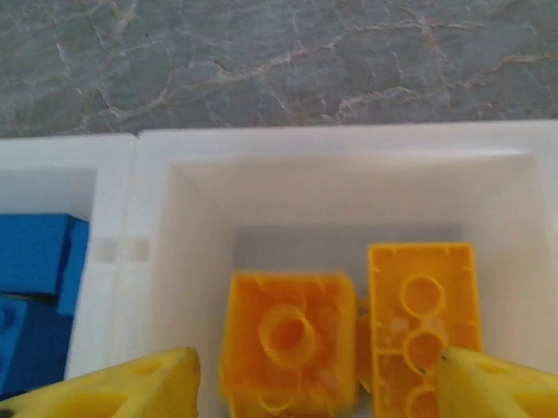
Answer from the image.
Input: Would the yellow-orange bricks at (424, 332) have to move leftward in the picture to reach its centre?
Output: yes
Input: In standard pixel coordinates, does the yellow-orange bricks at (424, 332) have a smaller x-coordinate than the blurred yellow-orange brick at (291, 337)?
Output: no
